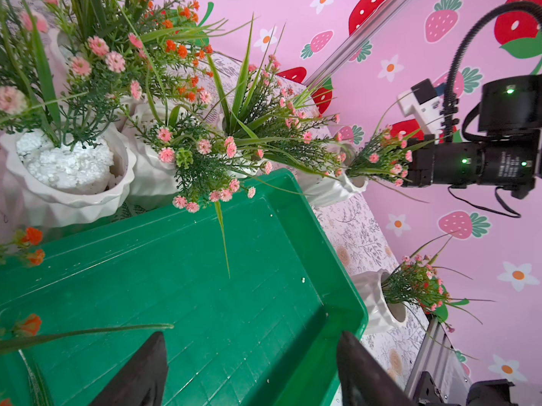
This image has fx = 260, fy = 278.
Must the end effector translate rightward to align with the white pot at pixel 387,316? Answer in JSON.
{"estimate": true}

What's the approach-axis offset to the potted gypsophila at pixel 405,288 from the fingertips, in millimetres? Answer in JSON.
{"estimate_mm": 230}

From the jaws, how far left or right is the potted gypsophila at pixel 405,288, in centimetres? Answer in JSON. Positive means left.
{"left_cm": -23.2}

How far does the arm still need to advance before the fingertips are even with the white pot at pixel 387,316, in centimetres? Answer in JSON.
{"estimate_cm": 19.9}

